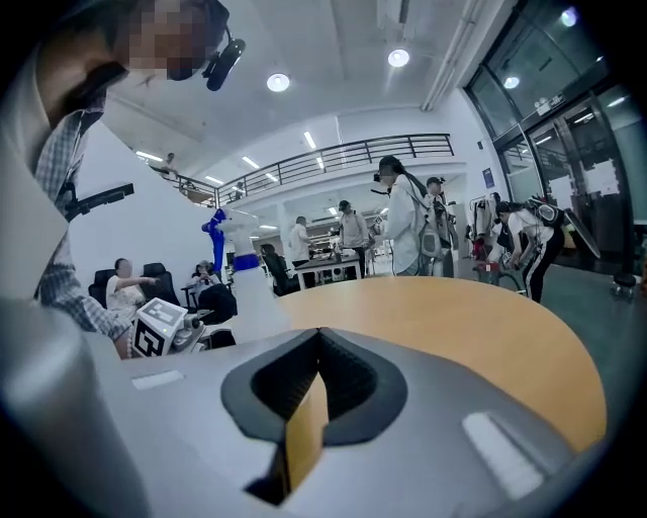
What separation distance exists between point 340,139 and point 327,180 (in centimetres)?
130.2

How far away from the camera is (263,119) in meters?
3.11

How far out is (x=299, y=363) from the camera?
0.259 ft

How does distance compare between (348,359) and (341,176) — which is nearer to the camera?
(348,359)

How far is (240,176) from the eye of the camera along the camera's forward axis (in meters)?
4.39

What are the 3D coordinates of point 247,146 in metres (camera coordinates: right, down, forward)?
(-2.204, -3.189, 3.630)

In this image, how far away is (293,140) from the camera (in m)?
3.63

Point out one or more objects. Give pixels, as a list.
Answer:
- bottle (249, 298)

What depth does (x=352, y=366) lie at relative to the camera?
0.07 metres

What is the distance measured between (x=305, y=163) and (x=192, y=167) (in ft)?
13.02

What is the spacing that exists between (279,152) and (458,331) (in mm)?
5081

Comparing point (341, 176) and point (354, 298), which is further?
point (341, 176)

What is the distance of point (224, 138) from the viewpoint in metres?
3.32

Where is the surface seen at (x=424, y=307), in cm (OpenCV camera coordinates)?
(29.3, 14.9, 38.5)

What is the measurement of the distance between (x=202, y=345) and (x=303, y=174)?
417.6 centimetres

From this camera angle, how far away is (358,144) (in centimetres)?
321.3

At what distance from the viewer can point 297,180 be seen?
3.49 meters

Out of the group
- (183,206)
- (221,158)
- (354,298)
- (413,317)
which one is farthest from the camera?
(221,158)
